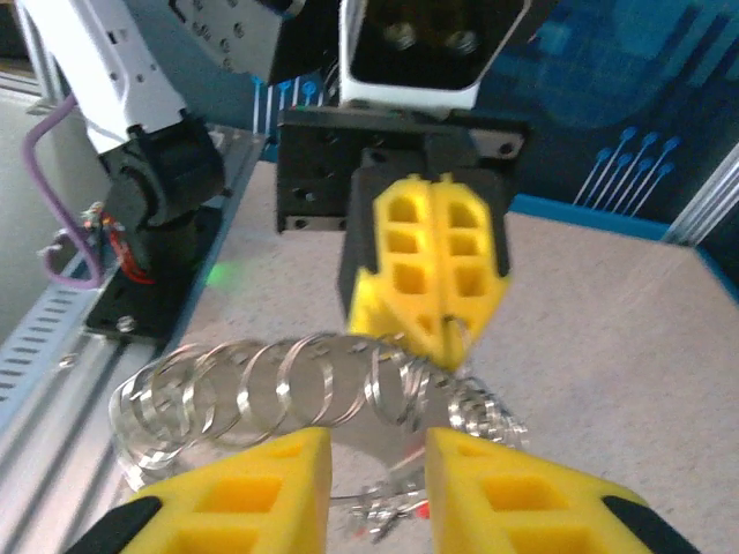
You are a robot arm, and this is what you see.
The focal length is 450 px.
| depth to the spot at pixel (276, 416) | 4.2 in |
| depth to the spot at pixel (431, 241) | 5.6 in |
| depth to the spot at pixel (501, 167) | 7.4 in |
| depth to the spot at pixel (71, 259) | 17.3 in |
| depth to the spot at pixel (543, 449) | 15.6 in |
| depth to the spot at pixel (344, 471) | 13.6 in |
